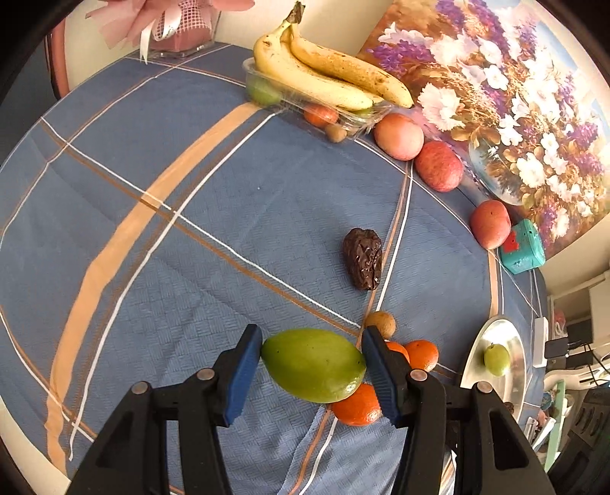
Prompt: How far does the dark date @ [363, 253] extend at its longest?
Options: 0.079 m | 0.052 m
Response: 0.052 m

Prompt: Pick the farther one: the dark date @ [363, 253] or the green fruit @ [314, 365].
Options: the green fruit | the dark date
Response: the dark date

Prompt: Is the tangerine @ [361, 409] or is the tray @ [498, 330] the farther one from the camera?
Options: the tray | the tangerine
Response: the tray

